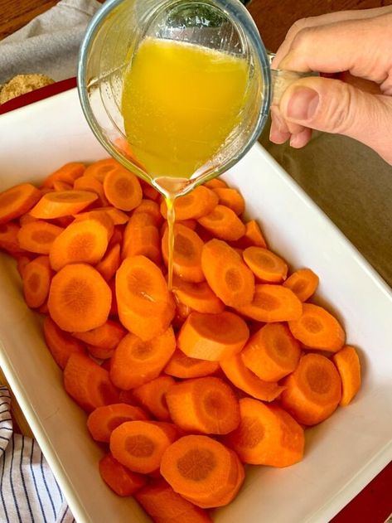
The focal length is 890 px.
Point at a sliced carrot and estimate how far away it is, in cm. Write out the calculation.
Location: (143, 297)
Edge pixels: (132, 256), (153, 336)
Apparent size = sqrt((153 - 132)^2 + (336 - 256)^2) = 83 px
Physical size: about 4.6 cm
Distance = focal length * physical size / apparent size = 890 * 4.6 / 83 = 49.3 cm
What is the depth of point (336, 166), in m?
0.598
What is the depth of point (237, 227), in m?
0.537
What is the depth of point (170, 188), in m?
0.459
